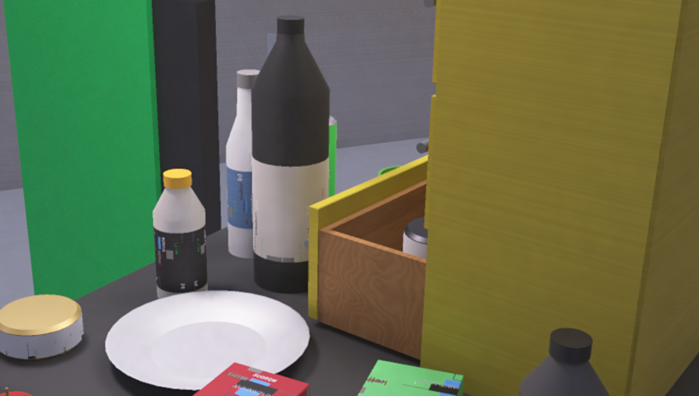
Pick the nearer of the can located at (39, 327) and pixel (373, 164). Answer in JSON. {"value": "can located at (39, 327)"}
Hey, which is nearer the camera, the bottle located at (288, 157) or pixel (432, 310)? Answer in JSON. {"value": "pixel (432, 310)"}
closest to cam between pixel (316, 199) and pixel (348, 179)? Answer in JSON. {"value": "pixel (316, 199)"}
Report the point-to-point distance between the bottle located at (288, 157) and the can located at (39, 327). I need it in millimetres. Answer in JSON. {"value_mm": 310}
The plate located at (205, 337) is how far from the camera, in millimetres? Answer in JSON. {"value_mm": 954}
